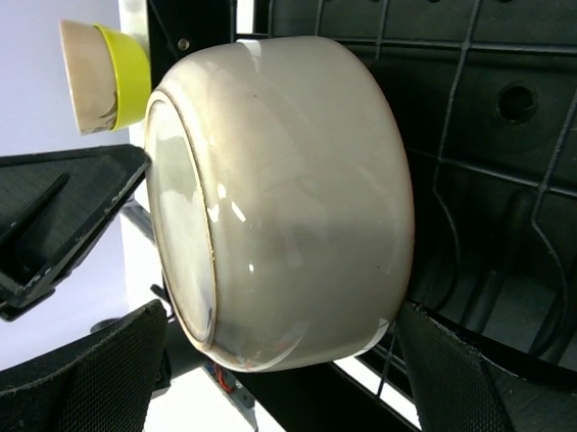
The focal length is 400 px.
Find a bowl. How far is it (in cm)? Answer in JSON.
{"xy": [280, 193], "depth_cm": 11.5}
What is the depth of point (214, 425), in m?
0.565
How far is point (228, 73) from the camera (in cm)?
12.6
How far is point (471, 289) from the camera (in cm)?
17.9
